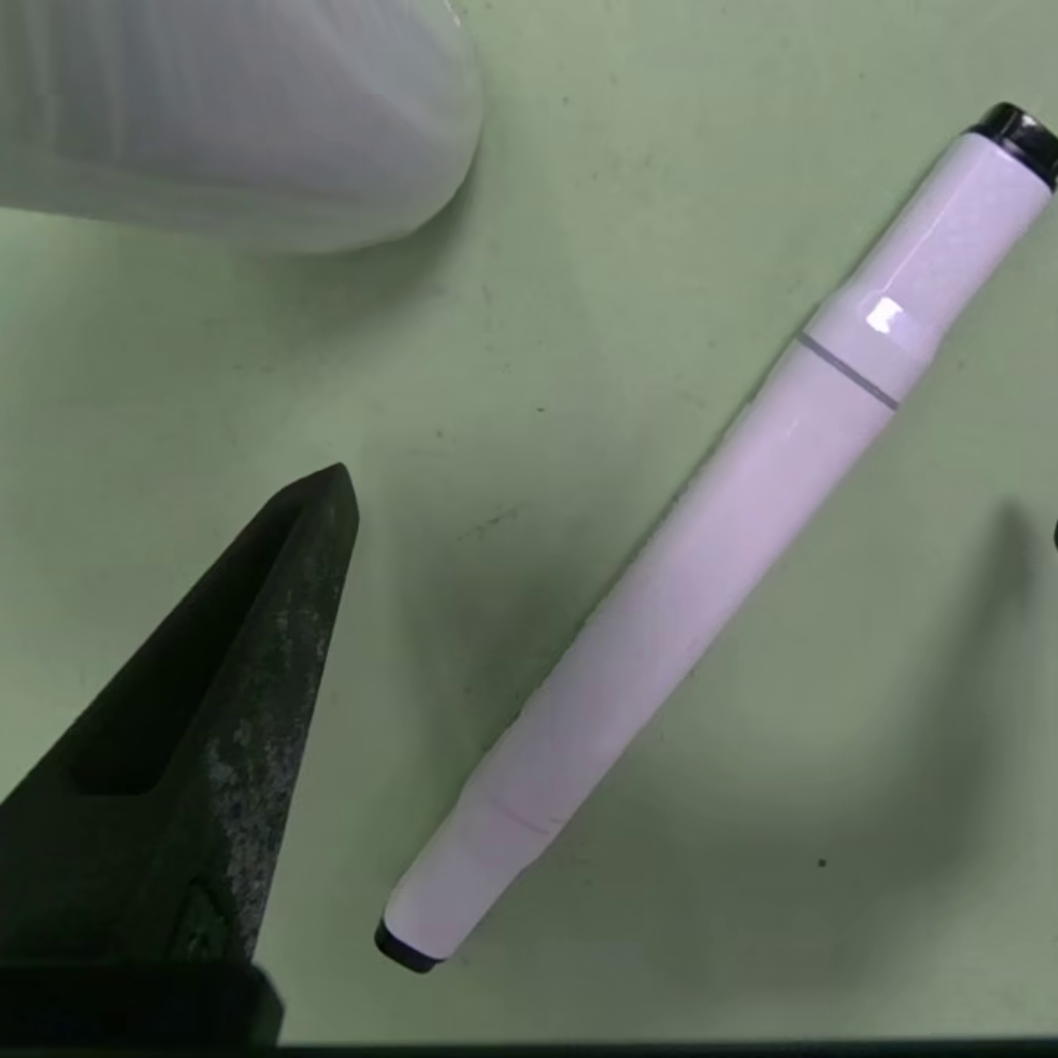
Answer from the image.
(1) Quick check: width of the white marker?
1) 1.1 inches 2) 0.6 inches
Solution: 2) 0.6 inches
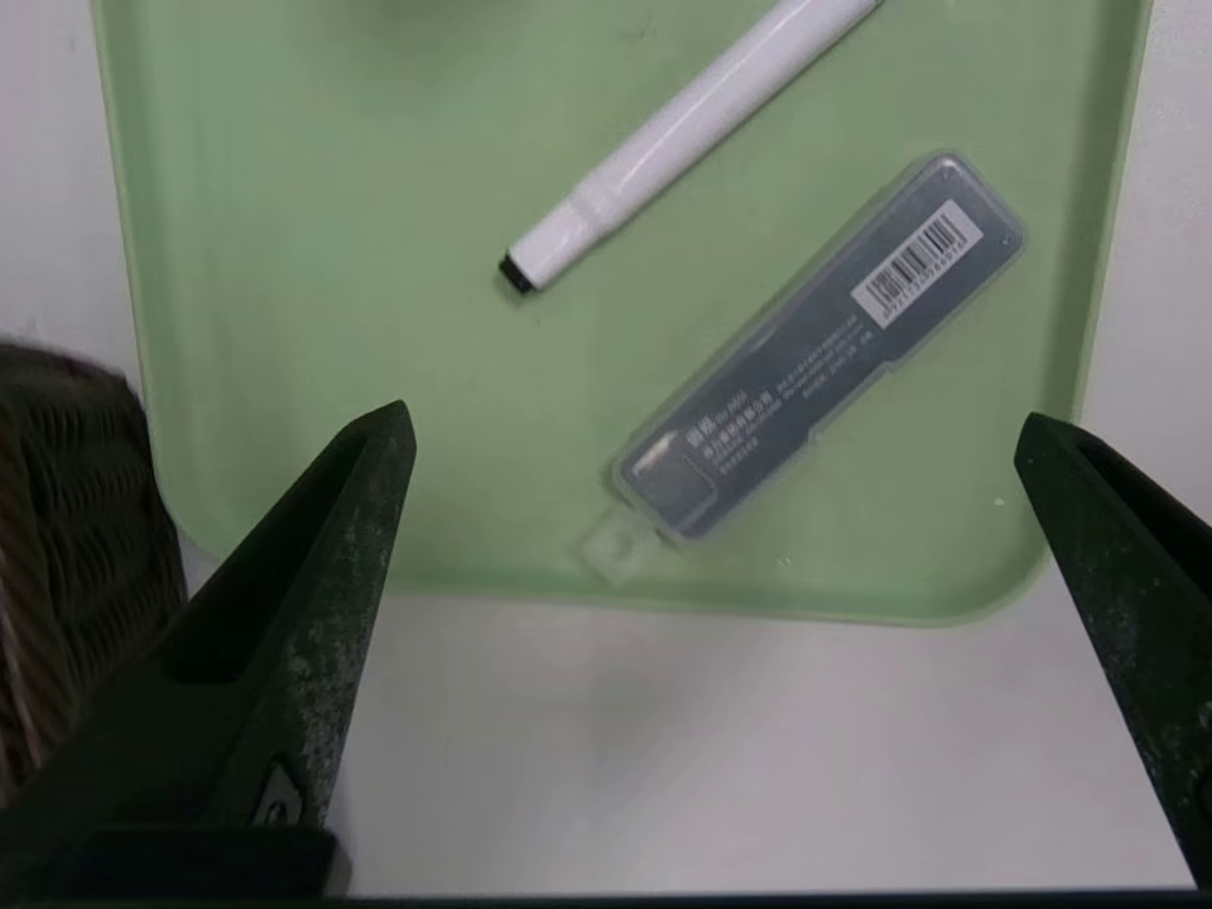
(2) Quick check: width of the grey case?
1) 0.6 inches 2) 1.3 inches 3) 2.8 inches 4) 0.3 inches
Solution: 2) 1.3 inches
